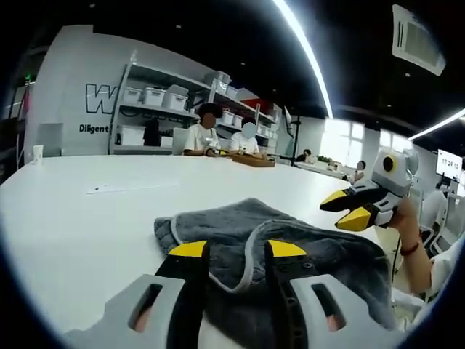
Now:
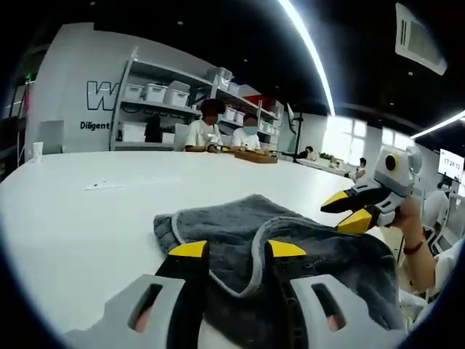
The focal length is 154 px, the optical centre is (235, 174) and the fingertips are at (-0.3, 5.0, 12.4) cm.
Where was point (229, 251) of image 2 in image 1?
[224, 251]
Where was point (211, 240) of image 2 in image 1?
[208, 241]
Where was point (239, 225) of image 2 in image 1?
[234, 227]
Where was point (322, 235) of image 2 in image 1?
[314, 237]
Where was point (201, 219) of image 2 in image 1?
[198, 222]
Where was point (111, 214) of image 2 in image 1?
[113, 216]
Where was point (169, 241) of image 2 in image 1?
[169, 242]
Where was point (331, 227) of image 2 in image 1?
[323, 229]
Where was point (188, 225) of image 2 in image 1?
[186, 227]
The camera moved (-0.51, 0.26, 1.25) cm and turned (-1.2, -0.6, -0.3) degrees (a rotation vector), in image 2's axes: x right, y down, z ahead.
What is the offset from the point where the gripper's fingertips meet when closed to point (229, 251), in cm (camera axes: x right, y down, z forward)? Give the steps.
Same point in image 1: (224, 251)
Lens distortion: small
With the camera's turn undone = (224, 251) rotated by (1.2, 0.6, 0.3) degrees = (225, 247)
Shift in x = 225 − 229 = -4 px, too small to triangulate
Estimated depth ≈ 16.3 cm
Right of the camera ≈ -0.7 cm
Down from the camera ≈ 8.9 cm
From the fingertips = (right, down, depth) − fingertips = (-0.7, 8.9, 16.3) − (-0.3, 5.0, 12.4) = (-0.4, 3.9, 3.9) cm
Is that point where the fingertips would close? no
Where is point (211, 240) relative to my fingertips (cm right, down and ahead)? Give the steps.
Same point in image 1: (208, 241)
Lens distortion: small
With the camera's turn undone = (208, 241) rotated by (1.2, 0.6, 0.3) degrees = (210, 237)
Shift in y = 237 − 240 = -3 px, too small to triangulate
Estimated depth ≈ 17.8 cm
Right of the camera ≈ -3.0 cm
Down from the camera ≈ 8.2 cm
From the fingertips = (right, down, depth) − fingertips = (-3.0, 8.2, 17.8) − (-0.3, 5.0, 12.4) = (-2.7, 3.2, 5.4) cm
Is that point where the fingertips would close? no
